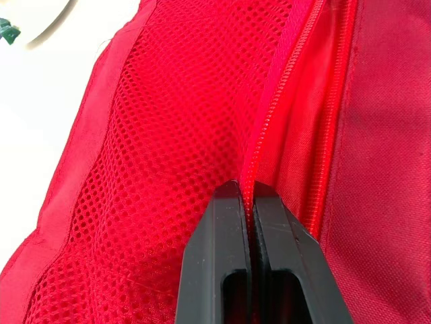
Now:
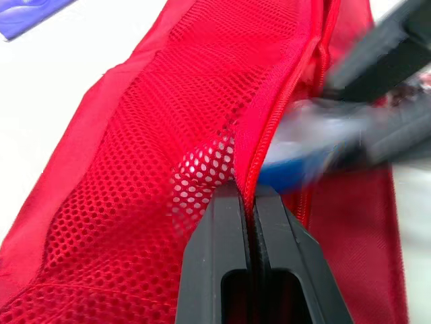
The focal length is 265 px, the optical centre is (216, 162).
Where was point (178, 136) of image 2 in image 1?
moved
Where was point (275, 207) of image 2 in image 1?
on the gripper
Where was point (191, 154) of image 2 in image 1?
moved
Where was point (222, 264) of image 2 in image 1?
on the gripper
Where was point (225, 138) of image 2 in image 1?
moved
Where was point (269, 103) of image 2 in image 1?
moved
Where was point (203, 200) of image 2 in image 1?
moved
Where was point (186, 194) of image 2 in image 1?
moved
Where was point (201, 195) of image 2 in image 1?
moved
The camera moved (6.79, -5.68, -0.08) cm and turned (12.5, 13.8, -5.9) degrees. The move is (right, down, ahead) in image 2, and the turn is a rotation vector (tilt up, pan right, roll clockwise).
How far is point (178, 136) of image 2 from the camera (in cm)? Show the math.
In image 1: it moved, so can't triangulate
Depth: about 12.8 cm
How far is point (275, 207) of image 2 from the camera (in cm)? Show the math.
In image 1: it moves with the camera, so can't triangulate
Depth: about 7.1 cm
